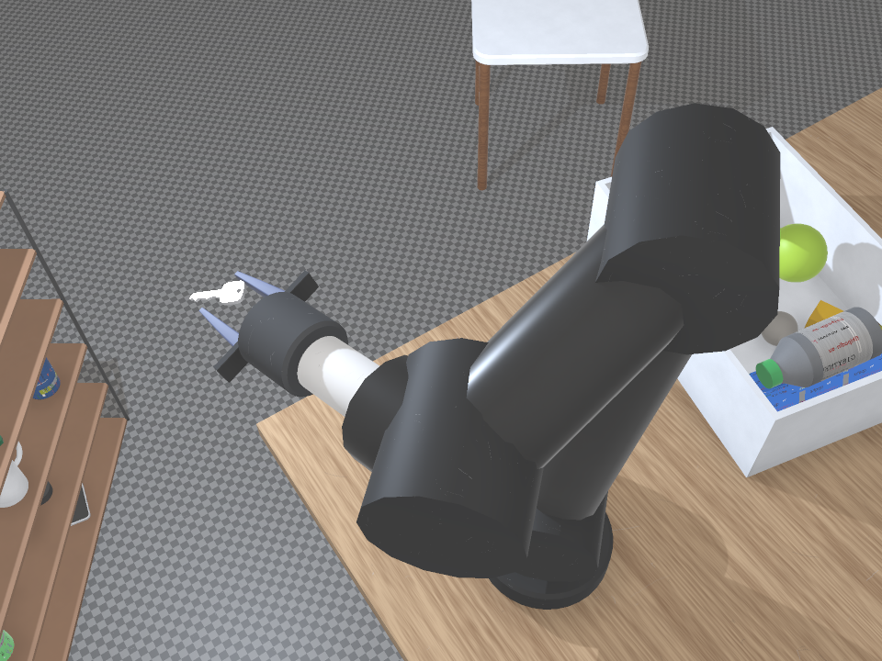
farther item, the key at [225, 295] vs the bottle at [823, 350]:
bottle
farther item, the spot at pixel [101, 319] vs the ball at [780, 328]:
spot at pixel [101, 319]
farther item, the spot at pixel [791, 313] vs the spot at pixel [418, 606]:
spot at pixel [791, 313]
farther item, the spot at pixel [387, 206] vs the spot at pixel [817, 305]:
spot at pixel [387, 206]
